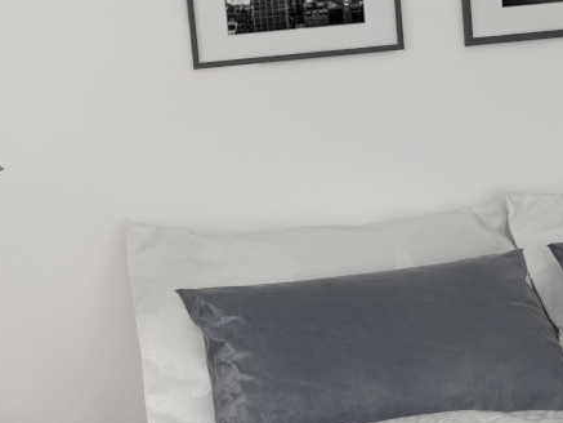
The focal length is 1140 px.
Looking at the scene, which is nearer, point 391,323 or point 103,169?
point 391,323

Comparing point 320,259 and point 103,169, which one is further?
point 103,169

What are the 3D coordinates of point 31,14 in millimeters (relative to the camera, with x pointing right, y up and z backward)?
(-609, 478, -2779)

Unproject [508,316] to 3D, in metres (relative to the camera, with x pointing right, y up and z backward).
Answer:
(0.48, -0.22, -2.46)

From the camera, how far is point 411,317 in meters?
2.42

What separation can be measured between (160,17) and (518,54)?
942 millimetres

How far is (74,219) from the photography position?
283cm

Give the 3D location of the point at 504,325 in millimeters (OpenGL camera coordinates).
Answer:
(469, -241, -2431)

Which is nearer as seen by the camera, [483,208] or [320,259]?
[320,259]

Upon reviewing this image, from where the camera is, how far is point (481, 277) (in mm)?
2544

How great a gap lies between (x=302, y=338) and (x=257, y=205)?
635 millimetres

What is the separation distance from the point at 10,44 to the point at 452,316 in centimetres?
125

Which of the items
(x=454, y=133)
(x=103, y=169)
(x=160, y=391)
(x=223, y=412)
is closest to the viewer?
(x=223, y=412)

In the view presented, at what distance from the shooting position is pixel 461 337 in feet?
7.86

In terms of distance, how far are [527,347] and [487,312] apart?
0.37 ft

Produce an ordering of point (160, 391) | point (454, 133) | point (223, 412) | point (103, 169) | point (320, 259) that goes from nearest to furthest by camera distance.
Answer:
1. point (223, 412)
2. point (160, 391)
3. point (320, 259)
4. point (103, 169)
5. point (454, 133)

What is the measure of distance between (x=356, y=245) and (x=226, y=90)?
531mm

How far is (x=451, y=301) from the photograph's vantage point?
2.47m

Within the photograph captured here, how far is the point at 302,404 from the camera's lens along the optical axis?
7.46 ft

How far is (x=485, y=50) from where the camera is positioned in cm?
302

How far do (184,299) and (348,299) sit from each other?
0.38 meters

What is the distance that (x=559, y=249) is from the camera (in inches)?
107

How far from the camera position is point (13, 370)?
9.26 ft
